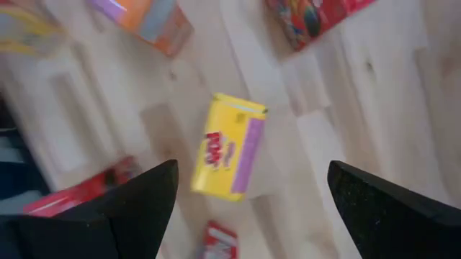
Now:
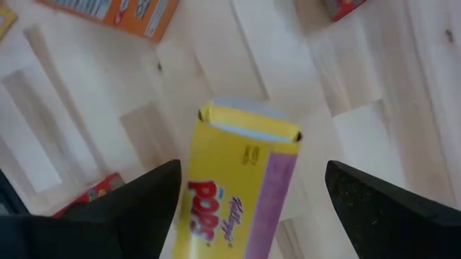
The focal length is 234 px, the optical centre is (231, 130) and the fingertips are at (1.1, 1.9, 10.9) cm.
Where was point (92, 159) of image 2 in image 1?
[114, 144]
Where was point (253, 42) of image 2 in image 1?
[242, 63]
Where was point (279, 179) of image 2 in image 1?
[254, 132]
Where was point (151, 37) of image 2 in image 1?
[170, 55]
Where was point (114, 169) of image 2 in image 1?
[131, 152]
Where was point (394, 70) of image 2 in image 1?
[336, 87]
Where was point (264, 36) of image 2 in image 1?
[249, 59]
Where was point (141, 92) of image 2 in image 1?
[157, 93]
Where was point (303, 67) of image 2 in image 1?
[275, 82]
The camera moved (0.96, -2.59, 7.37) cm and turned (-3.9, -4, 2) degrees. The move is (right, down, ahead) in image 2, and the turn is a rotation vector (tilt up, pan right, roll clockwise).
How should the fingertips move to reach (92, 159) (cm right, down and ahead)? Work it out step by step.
Match in image 1: (114, 144)
Lens distortion: small
Corrected for the turn = (114, 144) rotated by (3.9, 4, -2) degrees = (134, 132)
Parallax in x = 134 - 92 = 42 px
Pixels from centre = 134 - 231 = -97 px
Depth = (focal length * move right - pixels from centre * move ahead) / parallax = (234 * 0.96 - (-97) * 7.37) / 42 = (224.64 - (-714.89)) / 42 = 939.53 / 42 = 22.4 cm
Right of the camera ~ -13.5 cm
Down from the camera ~ 2.8 cm
Offset = (right, down, depth) - fingertips = (-13.5, 2.8, 22.4) - (1.1, 1.9, 10.9) = (-14.6, 0.9, 11.5) cm
Would the fingertips close on that exact spot? no
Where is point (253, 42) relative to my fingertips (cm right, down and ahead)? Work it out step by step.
Match in image 1: (242, 63)
Lens distortion: small
Corrected for the turn = (242, 63) rotated by (3.9, 4, -2) degrees = (256, 44)
Parallax in x = 256 - 253 = 3 px, too small to triangulate
Depth by eye ~ 18.7 cm
Right of the camera = (x - centre x) * depth / focal length = (253 - 231) * 18.7 / 234 = 1.8 cm
Down from the camera = (y - centre y) * depth / focal length = (42 - 130) * 18.7 / 234 = -7.0 cm
Offset = (right, down, depth) - fingertips = (1.8, -7.0, 18.7) - (1.1, 1.9, 10.9) = (0.7, -8.9, 7.8) cm
Would the fingertips close on that exact spot? no
